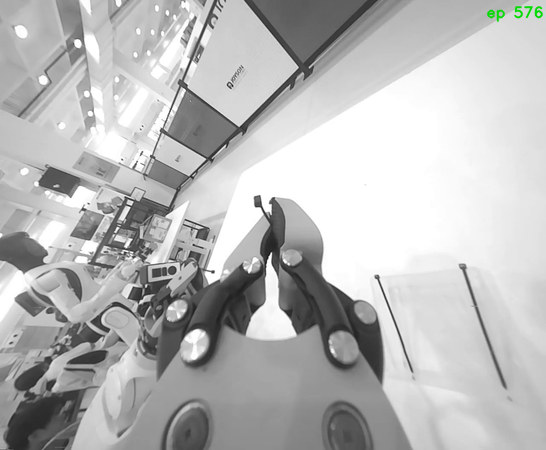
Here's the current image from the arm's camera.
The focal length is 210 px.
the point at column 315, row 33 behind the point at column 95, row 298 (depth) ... 27.9 inches
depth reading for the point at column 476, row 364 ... 6.8 inches
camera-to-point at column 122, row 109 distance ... 193.7 inches
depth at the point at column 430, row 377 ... 7.4 inches
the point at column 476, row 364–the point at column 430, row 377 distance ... 1.6 inches
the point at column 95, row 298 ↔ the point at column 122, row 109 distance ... 226.4 inches
